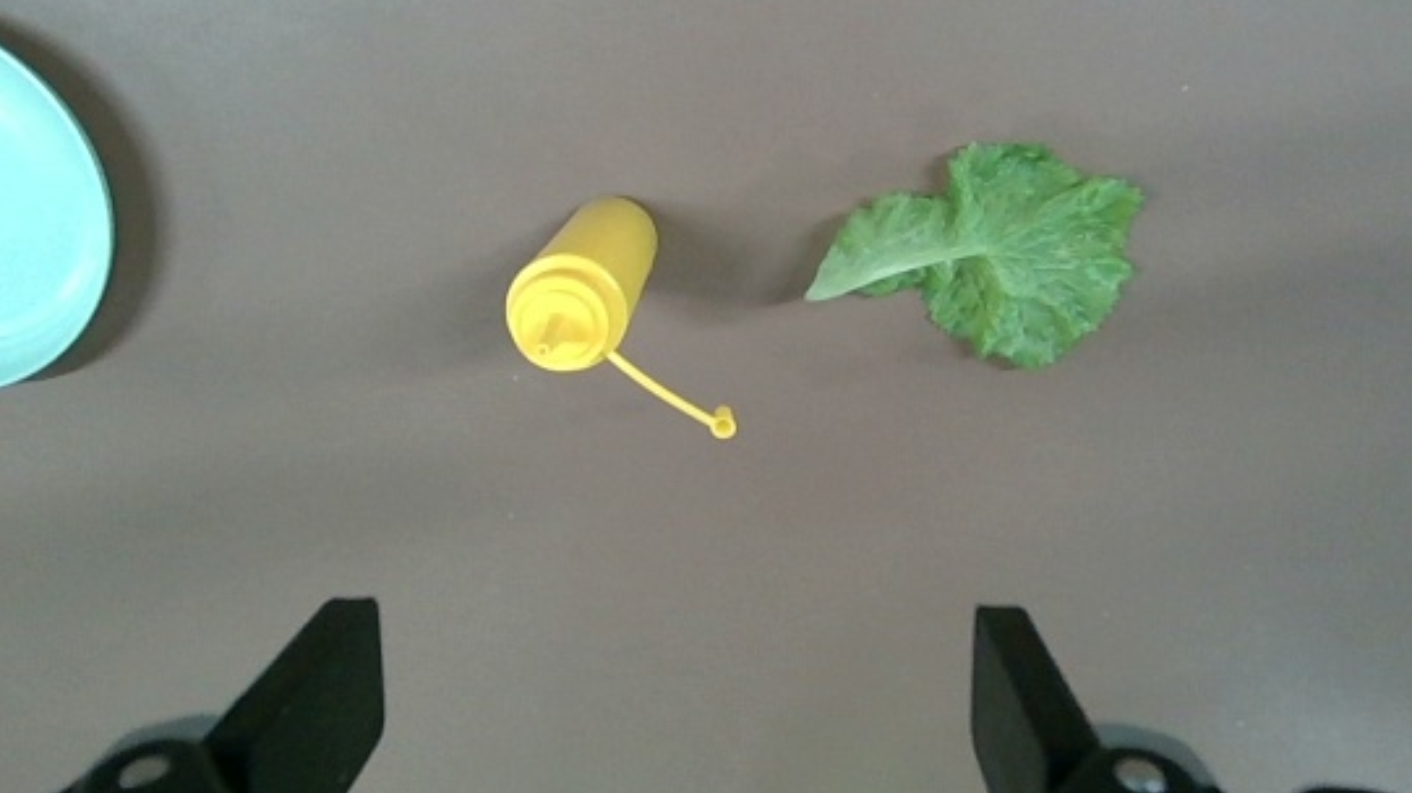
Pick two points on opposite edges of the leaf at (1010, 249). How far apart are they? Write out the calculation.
Real span ≈ 14.0 cm
Edge pixels: (866, 203), (1120, 285)
Span in the image = √((1120 − 866)² + (285 − 203)²) = 267 px
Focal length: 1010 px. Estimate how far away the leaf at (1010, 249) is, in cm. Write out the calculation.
Depth = focal length × real span ÷ span in the image = 1010 × 14.0 ÷ 267 = 53.0 cm
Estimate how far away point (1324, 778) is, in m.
0.621
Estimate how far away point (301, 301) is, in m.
0.536
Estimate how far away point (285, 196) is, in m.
0.521
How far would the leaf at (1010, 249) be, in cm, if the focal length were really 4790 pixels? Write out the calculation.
Depth = focal length × real span ÷ span in the image = 4790 × 14.0 ÷ 267 = 251.2 cm
